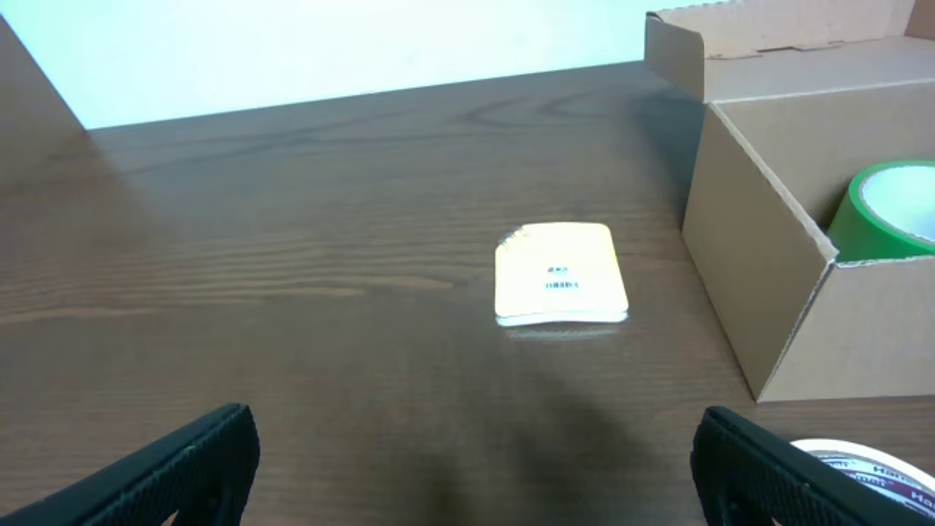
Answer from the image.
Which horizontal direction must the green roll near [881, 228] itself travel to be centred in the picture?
Left
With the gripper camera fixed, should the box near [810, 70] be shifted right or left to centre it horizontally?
Left
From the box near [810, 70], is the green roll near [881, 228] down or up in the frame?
Down
